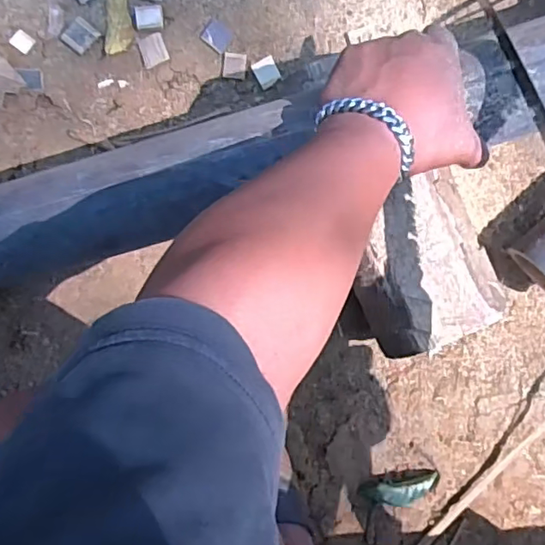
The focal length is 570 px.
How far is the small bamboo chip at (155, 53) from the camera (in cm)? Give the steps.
Edge pixels: (147, 35), (158, 66)
Physical size ≈ 3.6 cm
Size in the image = sqrt((158 - 147)^2 + (66 - 35)^2) = 33 px
Depth = focal length * physical size / size in the image = 570 * 3.6 / 33 = 62.2 cm
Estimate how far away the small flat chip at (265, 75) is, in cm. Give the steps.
Edge pixels: (259, 59), (273, 87)
Physical size ≈ 3.3 cm
Size in the image = sqrt((273 - 259)^2 + (87 - 59)^2) = 31 px
Depth = focal length * physical size / size in the image = 570 * 3.3 / 31 = 60.7 cm
